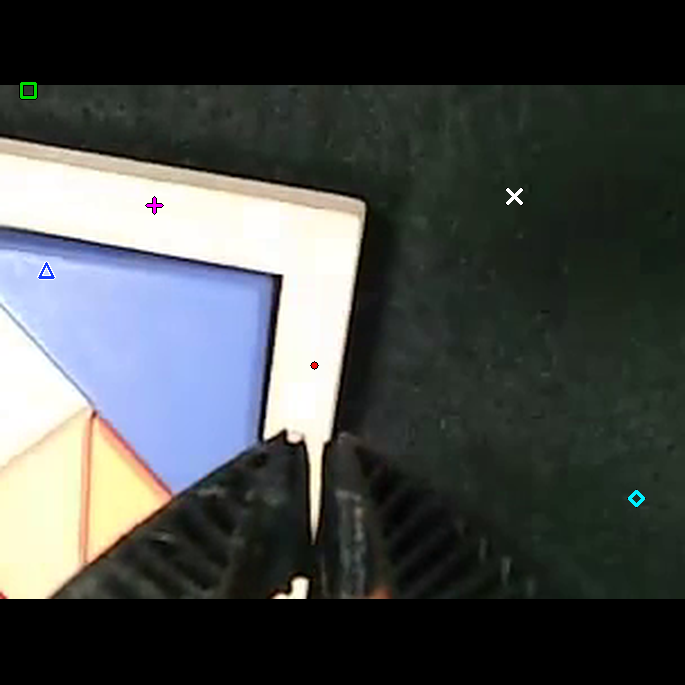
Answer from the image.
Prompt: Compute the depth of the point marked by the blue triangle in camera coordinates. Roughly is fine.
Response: 149 mm

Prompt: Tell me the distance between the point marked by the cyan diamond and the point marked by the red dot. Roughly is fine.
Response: 57 mm

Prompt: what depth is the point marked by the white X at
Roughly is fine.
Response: 147 mm

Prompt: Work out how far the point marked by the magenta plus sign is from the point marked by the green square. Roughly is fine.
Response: 25 mm

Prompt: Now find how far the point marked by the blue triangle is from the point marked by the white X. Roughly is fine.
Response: 68 mm

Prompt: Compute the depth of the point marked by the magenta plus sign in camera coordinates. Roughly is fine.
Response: 146 mm

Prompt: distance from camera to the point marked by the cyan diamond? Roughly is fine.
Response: 164 mm

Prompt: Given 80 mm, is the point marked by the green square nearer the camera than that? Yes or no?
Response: no

